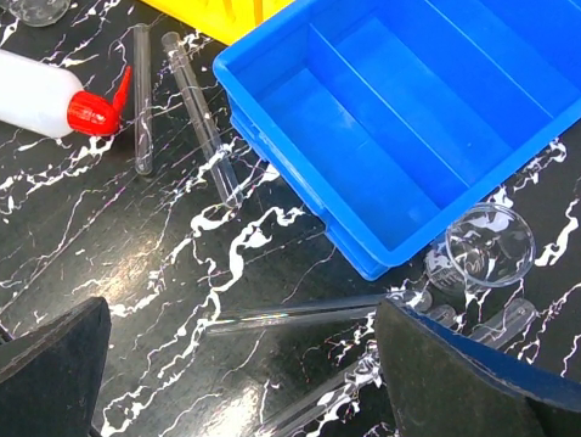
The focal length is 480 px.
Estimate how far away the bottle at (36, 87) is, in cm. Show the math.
Actual span ≈ 5.8 cm
Endpoints: (30, 130), (41, 62)
Apparent span = √((41 − 30)² + (130 − 62)²) = 69 px
Distance from the camera = focal length × actual span ÷ apparent span = 480 × 5.8 ÷ 69 = 40.3 cm
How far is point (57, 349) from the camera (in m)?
0.107
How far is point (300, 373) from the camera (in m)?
0.374
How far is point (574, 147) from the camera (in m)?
0.398
